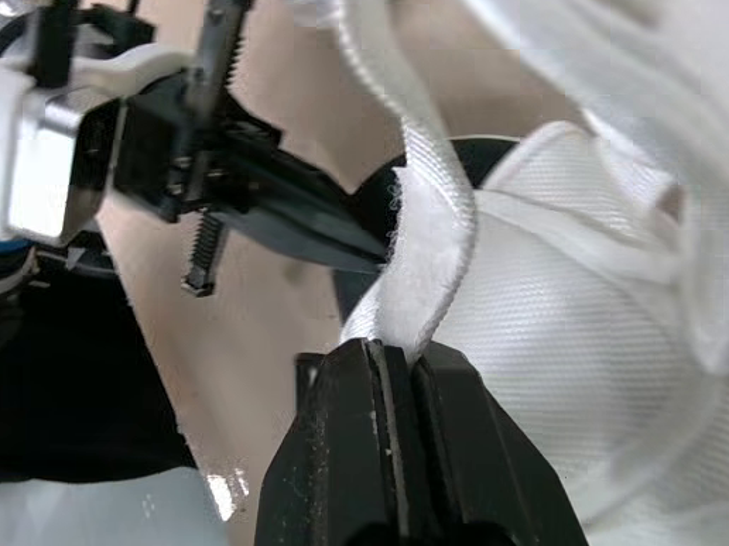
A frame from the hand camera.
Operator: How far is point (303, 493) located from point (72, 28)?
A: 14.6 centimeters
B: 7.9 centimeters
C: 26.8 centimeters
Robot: A: 14.6 centimeters
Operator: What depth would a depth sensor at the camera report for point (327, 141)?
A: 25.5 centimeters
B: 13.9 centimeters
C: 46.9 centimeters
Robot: A: 25.5 centimeters
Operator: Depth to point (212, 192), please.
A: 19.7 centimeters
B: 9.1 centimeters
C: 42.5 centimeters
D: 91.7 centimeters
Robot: A: 19.7 centimeters
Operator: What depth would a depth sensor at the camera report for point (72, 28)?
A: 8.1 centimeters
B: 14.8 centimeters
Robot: B: 14.8 centimeters
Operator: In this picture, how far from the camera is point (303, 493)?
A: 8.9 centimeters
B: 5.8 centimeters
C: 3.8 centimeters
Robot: B: 5.8 centimeters
